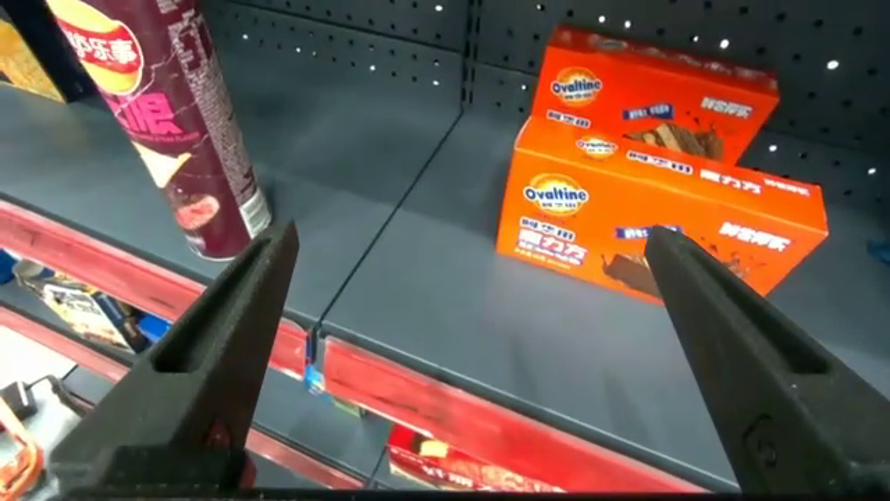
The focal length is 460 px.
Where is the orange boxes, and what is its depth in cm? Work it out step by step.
Position in the image: (654, 209)
Endpoints: (507, 185), (798, 260)
Apparent span = sqrt((798 - 507)^2 + (260 - 185)^2) = 301 px
Physical span ≈ 17.3 cm
Depth = focal length * physical span / apparent span = 460 * 17.3 / 301 = 26.4 cm
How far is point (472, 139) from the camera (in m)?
0.44
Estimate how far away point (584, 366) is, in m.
0.29
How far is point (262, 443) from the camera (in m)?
0.66
